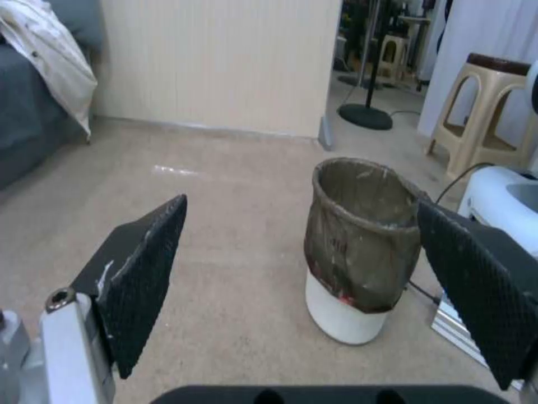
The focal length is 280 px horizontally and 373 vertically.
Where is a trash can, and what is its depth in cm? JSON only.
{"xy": [358, 247], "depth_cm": 51.6}
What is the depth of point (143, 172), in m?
1.06
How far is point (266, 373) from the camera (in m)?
0.53
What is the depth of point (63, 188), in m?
0.91
